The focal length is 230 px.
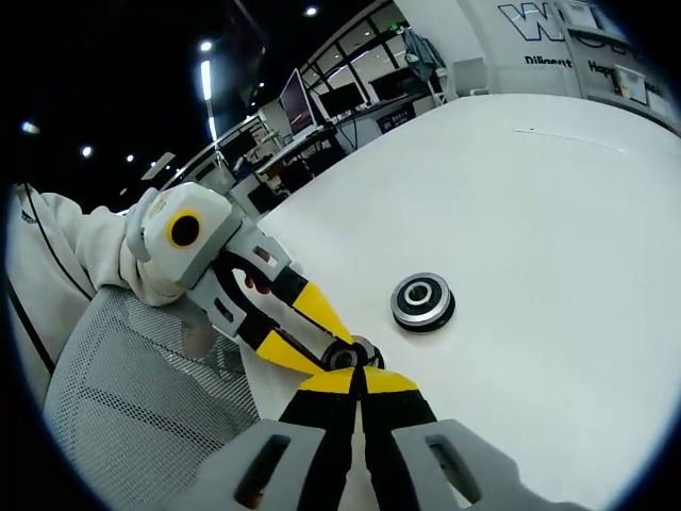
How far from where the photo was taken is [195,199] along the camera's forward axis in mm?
121

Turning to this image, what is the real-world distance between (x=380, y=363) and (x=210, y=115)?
5185 mm

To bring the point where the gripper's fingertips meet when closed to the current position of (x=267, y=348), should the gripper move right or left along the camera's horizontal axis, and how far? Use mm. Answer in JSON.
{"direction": "left", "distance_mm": 57}

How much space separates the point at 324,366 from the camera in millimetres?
130

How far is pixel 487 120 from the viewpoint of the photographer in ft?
1.27

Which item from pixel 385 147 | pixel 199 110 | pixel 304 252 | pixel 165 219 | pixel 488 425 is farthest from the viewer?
pixel 199 110

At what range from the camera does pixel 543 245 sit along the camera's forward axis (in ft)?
0.43

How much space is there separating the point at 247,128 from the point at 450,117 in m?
5.43

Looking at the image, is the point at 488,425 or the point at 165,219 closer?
the point at 488,425

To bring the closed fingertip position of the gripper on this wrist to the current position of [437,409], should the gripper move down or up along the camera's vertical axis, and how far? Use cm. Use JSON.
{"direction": "down", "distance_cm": 2.1}

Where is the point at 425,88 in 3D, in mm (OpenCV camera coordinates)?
(800, -1860, 1804)

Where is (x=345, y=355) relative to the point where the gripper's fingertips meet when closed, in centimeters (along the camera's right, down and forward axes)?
(-0.8, -0.2, 1.0)

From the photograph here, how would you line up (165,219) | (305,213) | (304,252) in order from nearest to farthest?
(165,219), (304,252), (305,213)

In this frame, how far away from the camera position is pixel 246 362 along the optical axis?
20.1cm

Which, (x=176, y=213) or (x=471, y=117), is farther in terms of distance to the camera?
(x=471, y=117)

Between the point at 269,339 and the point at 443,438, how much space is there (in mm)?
116

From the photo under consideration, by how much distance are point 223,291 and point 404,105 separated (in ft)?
7.76

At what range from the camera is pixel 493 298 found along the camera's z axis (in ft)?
0.43

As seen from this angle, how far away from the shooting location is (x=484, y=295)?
0.447 feet

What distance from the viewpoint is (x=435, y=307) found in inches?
5.20

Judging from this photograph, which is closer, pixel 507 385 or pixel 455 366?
pixel 507 385

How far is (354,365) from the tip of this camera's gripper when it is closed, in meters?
0.003

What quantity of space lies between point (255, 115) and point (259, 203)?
8.436 feet

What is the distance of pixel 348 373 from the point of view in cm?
9.8

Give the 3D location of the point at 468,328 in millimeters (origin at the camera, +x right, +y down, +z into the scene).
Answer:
(76, 43, 127)

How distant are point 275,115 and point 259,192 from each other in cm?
230.6

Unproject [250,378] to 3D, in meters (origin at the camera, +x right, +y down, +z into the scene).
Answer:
(-0.097, 0.113, 0.182)
